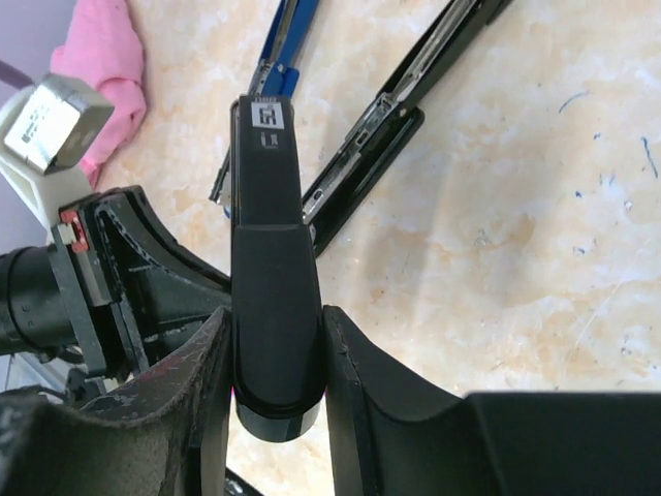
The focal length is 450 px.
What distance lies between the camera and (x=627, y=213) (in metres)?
0.268

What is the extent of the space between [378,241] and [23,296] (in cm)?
24.0

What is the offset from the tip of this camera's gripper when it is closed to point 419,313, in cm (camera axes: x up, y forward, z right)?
(-2.6, 18.3, 8.0)

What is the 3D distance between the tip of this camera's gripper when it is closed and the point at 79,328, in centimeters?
12.5

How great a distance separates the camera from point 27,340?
0.721ft

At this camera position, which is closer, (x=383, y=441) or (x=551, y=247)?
(x=383, y=441)

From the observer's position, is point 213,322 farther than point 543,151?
No

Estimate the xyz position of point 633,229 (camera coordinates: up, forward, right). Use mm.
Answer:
(10, 266, 172)

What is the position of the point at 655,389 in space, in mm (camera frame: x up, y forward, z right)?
(-77, 255, 177)

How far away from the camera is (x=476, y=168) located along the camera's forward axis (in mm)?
317

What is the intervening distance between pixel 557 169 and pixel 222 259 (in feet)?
0.997

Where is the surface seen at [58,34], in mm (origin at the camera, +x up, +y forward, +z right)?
(330, 655, -420)

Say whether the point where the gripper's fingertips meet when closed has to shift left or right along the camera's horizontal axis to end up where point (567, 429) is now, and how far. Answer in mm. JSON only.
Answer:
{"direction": "right", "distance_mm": 33}

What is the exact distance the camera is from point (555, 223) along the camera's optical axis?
11.32 inches

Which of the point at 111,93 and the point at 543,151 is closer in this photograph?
the point at 543,151

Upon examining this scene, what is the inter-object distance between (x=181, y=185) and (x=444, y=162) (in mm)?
300

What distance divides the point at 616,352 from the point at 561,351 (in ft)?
0.090

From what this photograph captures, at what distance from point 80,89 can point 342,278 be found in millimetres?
234

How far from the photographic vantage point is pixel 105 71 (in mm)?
503

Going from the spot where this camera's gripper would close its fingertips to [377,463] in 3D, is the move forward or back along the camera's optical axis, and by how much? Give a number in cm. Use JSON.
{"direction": "back", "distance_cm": 7.8}

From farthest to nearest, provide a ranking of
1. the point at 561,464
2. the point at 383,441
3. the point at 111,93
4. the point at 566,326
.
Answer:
the point at 111,93, the point at 566,326, the point at 383,441, the point at 561,464

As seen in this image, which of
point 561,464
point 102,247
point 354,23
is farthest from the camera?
point 354,23

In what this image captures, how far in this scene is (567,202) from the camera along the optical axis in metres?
0.285

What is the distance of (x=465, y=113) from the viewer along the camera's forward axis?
1.062ft

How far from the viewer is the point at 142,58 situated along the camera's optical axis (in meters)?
0.544

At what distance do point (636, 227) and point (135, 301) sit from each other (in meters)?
0.280

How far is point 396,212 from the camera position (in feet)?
1.139
